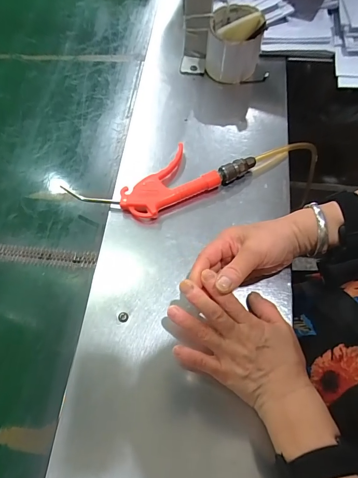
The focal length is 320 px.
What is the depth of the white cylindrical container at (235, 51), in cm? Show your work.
Endpoints: (233, 3), (233, 84)
Physical size ≈ 12.5 cm
Size in the image = 84 - 3 = 81 px
Distance from the camera = focal length · physical size / size in the image = 320 · 12.5 / 81 = 49.4 cm
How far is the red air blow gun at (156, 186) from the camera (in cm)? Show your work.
Endpoints: (61, 188), (255, 158)
Physical size ≈ 26.4 cm
Size in the image = √((255 - 61)² + (188 - 158)²) = 196 px
Distance from the camera = focal length · physical size / size in the image = 320 · 26.4 / 196 = 43.1 cm
